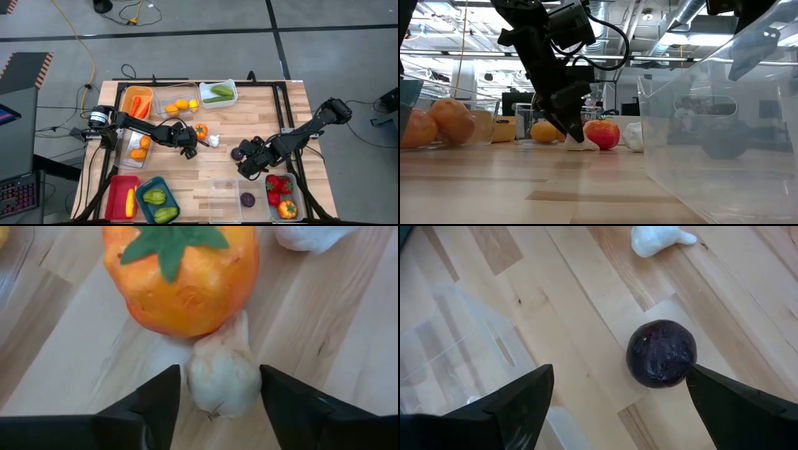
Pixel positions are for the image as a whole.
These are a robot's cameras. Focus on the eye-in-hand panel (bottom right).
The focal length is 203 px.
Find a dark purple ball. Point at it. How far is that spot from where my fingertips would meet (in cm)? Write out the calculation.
Where the fingertips would meet: pixel (621, 374), depth ≈ 10.9 cm
Dark purple ball: pixel (661, 353), depth ≈ 17.5 cm
Ahead = object depth − fingertip depth = 17.5 − 10.9 = 6.6 cm
Right of the fingertips ≈ 4.1 cm
Down from the fingertips ≈ -0.7 cm
Distance = √(ahead² + right² + down²) = √(6.6² + 4.1² + (-0.7)²) = 7.8 cm
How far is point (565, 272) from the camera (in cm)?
25.2
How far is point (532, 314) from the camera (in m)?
0.252
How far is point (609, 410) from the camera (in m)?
0.228
